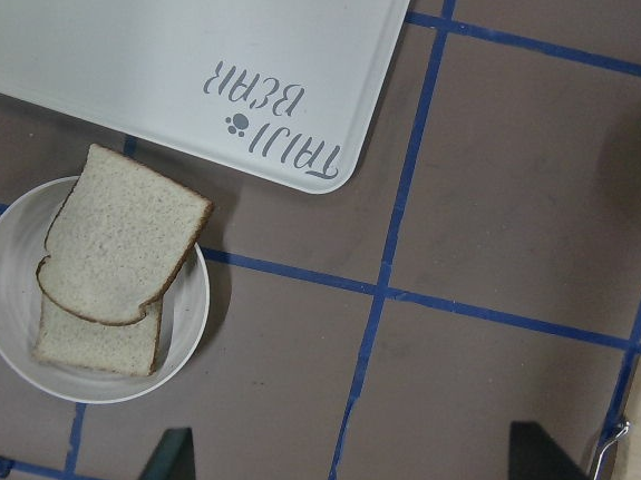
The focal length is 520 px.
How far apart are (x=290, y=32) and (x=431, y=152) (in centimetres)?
15.9

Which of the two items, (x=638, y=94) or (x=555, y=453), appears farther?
(x=638, y=94)

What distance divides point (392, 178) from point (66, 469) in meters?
0.407

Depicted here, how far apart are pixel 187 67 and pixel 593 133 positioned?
358 mm

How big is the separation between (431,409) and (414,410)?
0.054 ft

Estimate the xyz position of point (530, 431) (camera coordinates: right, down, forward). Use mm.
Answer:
(55, 50, 136)

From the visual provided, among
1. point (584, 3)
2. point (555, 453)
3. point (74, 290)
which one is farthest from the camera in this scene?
point (584, 3)

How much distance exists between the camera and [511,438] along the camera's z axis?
0.145 m

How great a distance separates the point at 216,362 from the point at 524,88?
1.201 feet

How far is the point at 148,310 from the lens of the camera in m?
0.449

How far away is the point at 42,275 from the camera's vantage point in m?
0.415

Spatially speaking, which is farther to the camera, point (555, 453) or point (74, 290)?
point (74, 290)

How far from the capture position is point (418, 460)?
0.483 meters

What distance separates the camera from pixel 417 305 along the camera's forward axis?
0.470 meters

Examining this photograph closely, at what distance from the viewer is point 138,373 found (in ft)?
1.472

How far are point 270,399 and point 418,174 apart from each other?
0.804ft

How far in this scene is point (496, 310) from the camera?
1.547 feet

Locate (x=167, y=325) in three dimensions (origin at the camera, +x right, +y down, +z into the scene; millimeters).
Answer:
(-138, 78, 466)

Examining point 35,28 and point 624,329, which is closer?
point 35,28

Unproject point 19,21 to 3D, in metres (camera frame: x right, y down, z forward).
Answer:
(-0.259, -0.188, 0.442)

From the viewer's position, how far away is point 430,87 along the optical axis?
45.4 cm

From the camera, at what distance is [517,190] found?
0.463m

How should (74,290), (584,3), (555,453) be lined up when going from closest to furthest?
(555,453)
(74,290)
(584,3)
